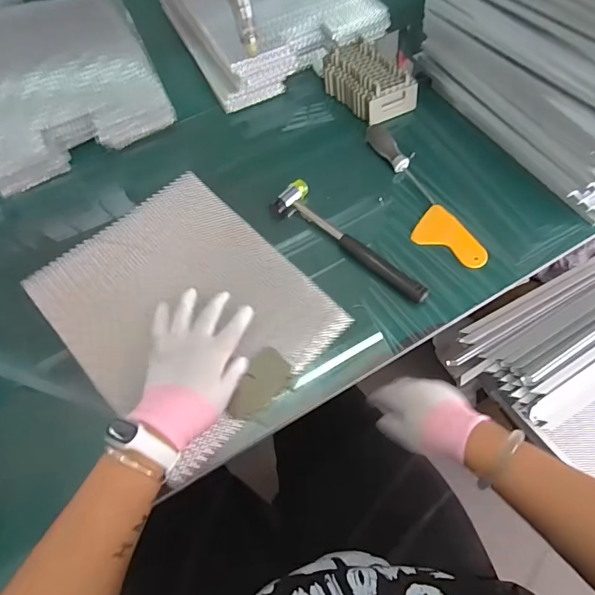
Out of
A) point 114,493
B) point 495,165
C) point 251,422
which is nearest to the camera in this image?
point 114,493

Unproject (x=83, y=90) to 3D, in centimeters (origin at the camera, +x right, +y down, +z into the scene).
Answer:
(-30.6, -29.7, 58.3)

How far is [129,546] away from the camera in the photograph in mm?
337

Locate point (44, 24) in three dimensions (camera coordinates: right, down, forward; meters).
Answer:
(-0.387, -0.418, 0.622)

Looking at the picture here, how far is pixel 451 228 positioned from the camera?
55.9 cm

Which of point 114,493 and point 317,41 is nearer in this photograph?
point 114,493

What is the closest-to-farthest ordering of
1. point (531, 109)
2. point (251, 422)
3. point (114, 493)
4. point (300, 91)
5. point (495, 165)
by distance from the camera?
point (114, 493), point (251, 422), point (531, 109), point (495, 165), point (300, 91)

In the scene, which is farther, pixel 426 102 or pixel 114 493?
pixel 426 102

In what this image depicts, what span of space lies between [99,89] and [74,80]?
48mm

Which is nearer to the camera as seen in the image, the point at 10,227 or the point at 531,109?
the point at 531,109

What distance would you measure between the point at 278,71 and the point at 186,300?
0.418 metres

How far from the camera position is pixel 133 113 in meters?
0.560

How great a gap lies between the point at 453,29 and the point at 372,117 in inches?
5.94

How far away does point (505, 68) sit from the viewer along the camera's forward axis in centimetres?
53.3

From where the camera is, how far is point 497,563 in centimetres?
58.4

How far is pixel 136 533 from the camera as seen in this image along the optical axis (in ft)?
1.133

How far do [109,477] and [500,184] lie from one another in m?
0.662

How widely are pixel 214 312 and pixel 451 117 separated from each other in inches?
20.18

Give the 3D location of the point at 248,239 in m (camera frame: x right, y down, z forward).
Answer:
(-0.068, -0.081, 0.569)

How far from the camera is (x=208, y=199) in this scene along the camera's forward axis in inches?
23.20

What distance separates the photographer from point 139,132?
1.993ft

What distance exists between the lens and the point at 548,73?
48.9cm

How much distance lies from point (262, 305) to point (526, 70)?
44.4 centimetres
